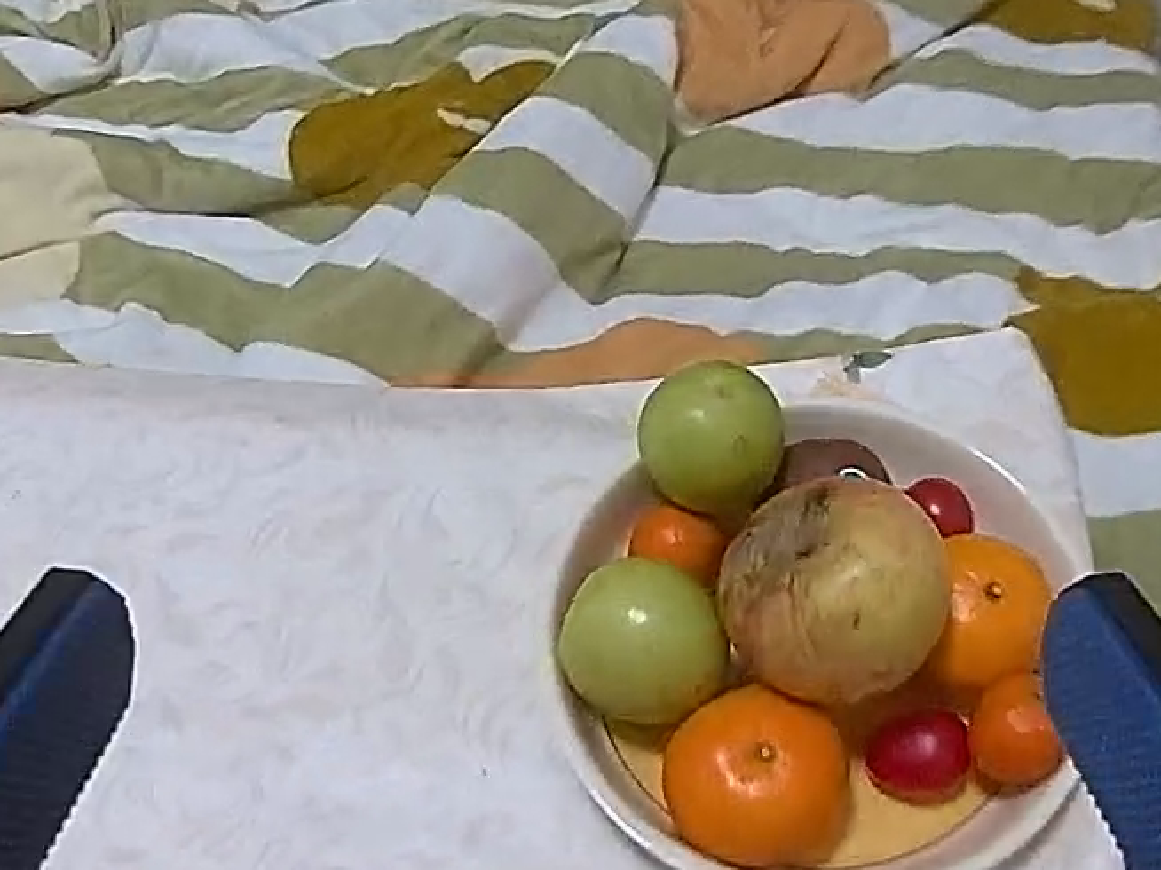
Q: Range to the small red fruit at pixel (915, 760)? (in centimetres)
A: 31.9cm.
Q: What is the direct line distance between the green fruit at pixel (709, 432) and the small red fruit at pixel (915, 760)? (in centimetres)
A: 13.2cm.
Q: Width across the green fruit at pixel (709, 432), please. (in centimetres)
A: 5.2cm.
Q: Depth to the green fruit at pixel (709, 432), please. (in centimetres)
A: 36.5cm.
